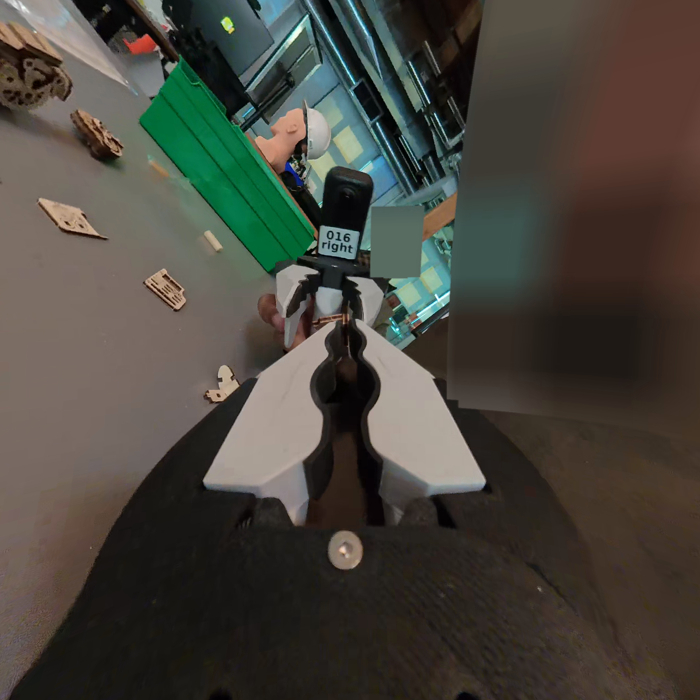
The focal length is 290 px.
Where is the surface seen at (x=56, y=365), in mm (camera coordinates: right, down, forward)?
(-128, 7, 128)

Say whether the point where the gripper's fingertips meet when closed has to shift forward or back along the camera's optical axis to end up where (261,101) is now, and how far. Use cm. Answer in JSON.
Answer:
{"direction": "forward", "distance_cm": 95.8}

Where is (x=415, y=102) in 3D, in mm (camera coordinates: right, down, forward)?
(918, -3446, 4098)

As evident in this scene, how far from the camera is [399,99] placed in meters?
4.41

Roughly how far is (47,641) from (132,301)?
0.17 meters

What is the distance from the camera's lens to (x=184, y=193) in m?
0.40

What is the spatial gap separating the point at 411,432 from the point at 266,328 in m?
0.31

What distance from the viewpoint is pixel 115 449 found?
0.13 metres

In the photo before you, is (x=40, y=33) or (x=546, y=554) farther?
(x=40, y=33)

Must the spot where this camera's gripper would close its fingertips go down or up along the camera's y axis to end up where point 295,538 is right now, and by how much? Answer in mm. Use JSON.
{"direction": "down", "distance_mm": 48}

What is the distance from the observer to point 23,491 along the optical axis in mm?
96

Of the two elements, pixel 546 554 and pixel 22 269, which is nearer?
pixel 546 554

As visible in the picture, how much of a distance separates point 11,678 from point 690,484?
0.874ft

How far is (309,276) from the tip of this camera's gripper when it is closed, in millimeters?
95

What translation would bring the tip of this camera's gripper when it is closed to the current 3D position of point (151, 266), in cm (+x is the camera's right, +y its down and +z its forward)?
(-15.7, -5.2, 7.9)

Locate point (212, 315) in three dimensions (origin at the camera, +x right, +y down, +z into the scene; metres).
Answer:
(-0.125, -0.031, 0.266)

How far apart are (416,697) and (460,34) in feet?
15.34

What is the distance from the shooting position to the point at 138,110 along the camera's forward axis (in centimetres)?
44.2

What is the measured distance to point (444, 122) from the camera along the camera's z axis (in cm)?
393.4

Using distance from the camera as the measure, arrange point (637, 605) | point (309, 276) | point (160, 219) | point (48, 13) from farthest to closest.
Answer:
point (48, 13), point (160, 219), point (309, 276), point (637, 605)

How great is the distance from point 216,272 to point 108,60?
44.2 centimetres

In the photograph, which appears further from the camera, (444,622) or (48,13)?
(48,13)

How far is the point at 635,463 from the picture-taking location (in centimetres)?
16.5

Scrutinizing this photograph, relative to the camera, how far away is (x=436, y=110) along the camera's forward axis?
3.90 metres

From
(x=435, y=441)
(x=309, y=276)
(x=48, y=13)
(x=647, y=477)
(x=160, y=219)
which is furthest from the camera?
(x=48, y=13)

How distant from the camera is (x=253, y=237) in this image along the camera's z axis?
0.49 metres

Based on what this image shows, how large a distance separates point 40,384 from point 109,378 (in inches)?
1.08
